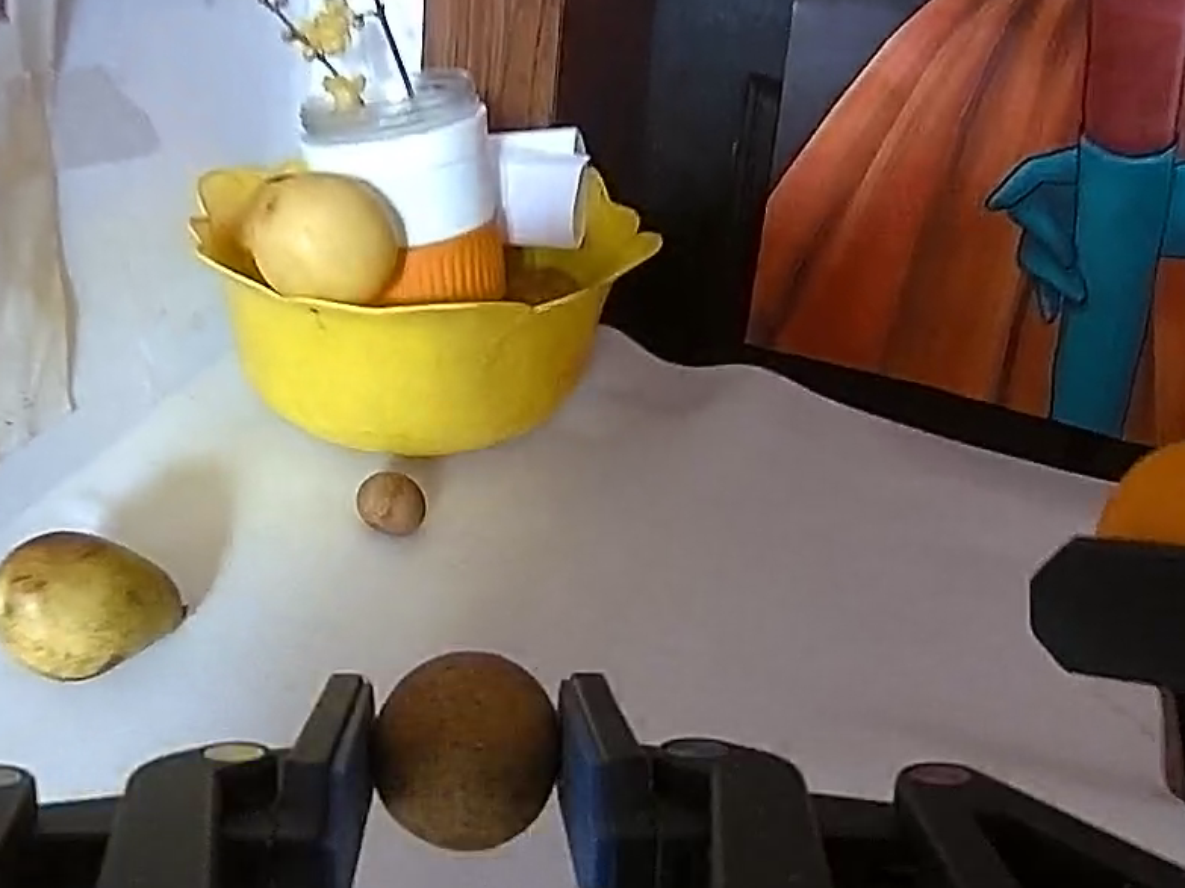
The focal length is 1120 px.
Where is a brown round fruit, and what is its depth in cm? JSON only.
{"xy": [465, 751], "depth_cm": 13.4}
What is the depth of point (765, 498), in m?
0.511
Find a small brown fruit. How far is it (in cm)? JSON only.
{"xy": [389, 506], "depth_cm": 46.5}
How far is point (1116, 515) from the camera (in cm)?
13.5
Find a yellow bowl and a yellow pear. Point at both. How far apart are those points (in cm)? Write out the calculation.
Yellow bowl: pixel (416, 369), depth ≈ 46.3 cm
Yellow pear: pixel (83, 604), depth ≈ 36.3 cm
Difference across the image ≈ 13.8 cm
Depth difference = 46.3 - 36.3 = 10.0 cm
Total distance = √(difference across the image² + depth difference²) = √(13.8² + 10.0²) = 17.0 cm
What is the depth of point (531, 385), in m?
0.497
